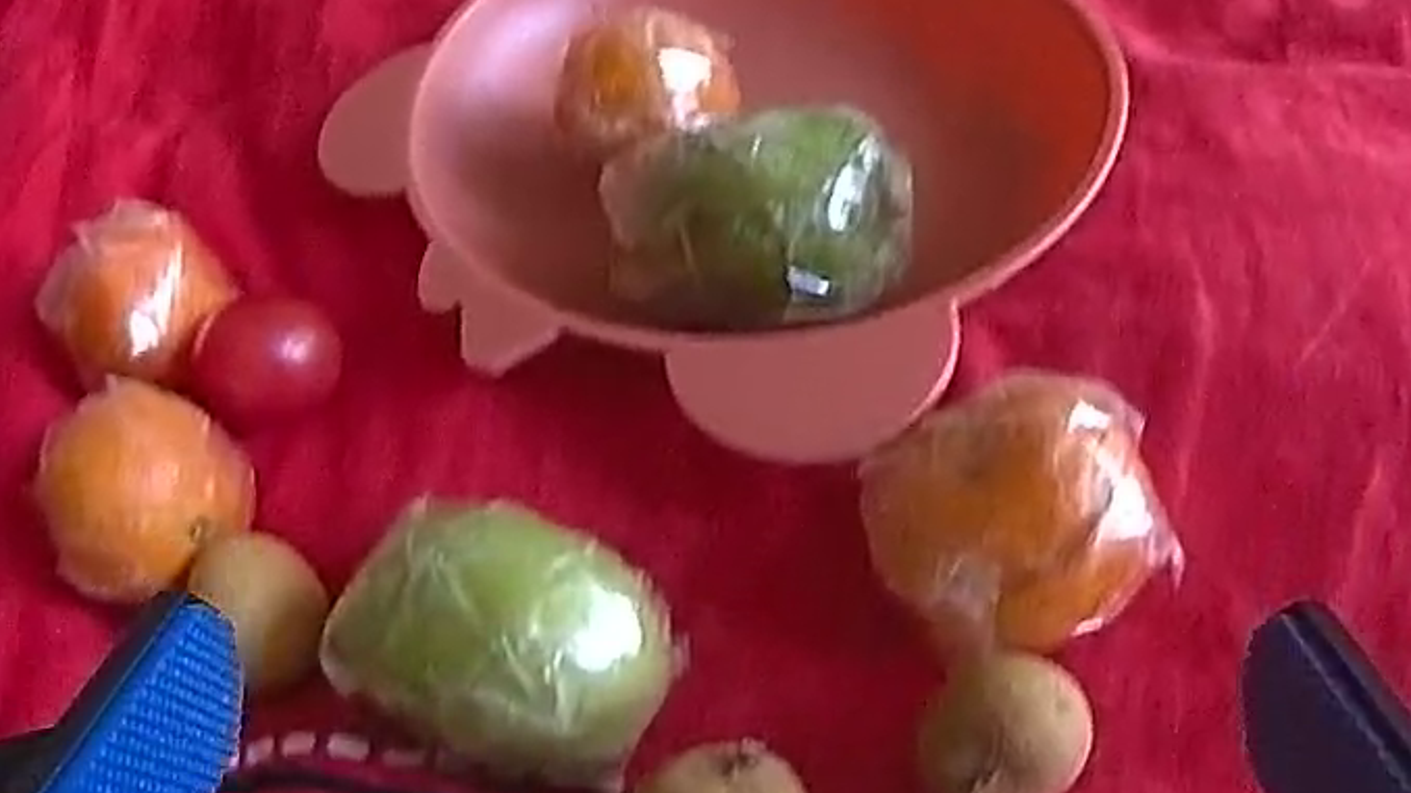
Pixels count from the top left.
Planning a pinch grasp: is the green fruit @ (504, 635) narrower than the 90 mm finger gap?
yes
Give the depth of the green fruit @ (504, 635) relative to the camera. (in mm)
169
